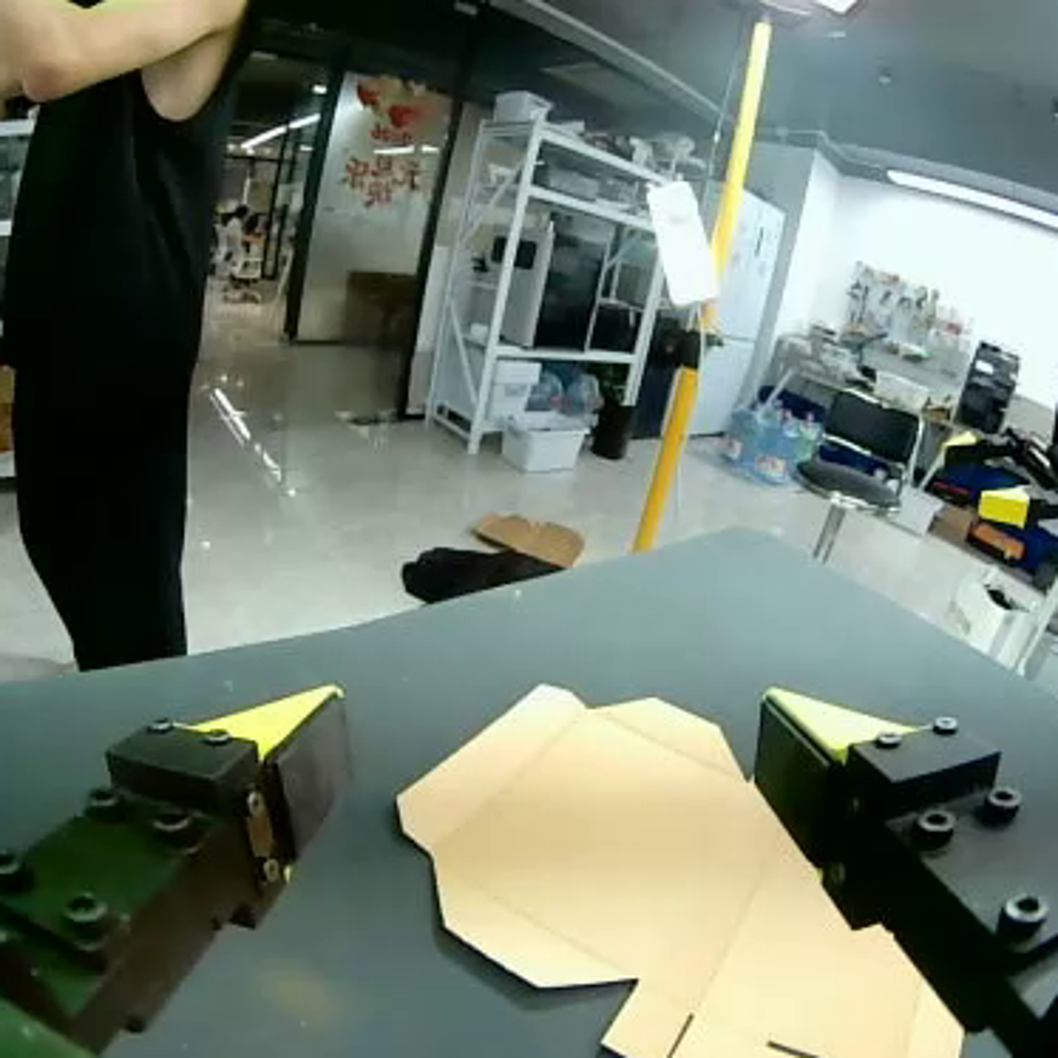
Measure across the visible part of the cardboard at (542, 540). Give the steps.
Physical span ≈ 42.6 cm
Endpoints: (481, 520), (580, 553)
Span in pixels = √((580 − 481)² + (553 − 520)²) = 104 px
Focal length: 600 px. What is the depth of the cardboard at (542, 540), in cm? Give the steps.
Depth = focal length × physical span / span in pixels = 600 × 42.6 / 104 = 245.8 cm
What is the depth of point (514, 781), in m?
0.359
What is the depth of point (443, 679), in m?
0.444
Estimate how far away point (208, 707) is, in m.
0.347
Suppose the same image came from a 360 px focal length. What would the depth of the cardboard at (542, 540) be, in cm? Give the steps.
Depth = focal length × physical span / span in pixels = 360 × 42.6 / 104 = 147.5 cm
